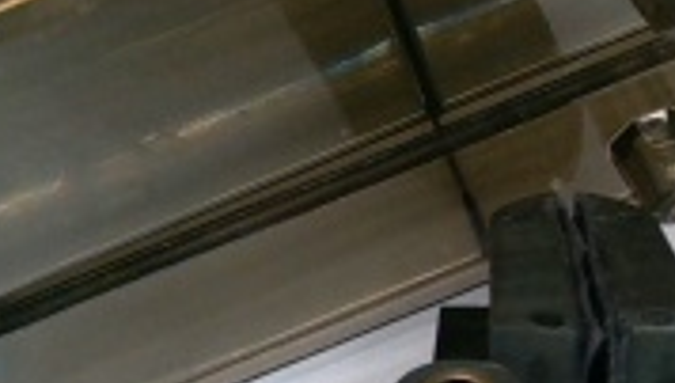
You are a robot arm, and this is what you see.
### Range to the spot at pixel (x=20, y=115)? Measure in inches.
Somewhere near 3.0 inches.

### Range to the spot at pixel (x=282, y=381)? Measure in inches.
Somewhere near 4.7 inches.

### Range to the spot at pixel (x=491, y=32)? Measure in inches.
Somewhere near 3.1 inches.

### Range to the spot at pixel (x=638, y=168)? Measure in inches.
Somewhere near 3.4 inches.

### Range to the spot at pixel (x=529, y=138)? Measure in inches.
Somewhere near 3.6 inches.

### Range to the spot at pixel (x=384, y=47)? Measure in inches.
Somewhere near 3.0 inches.

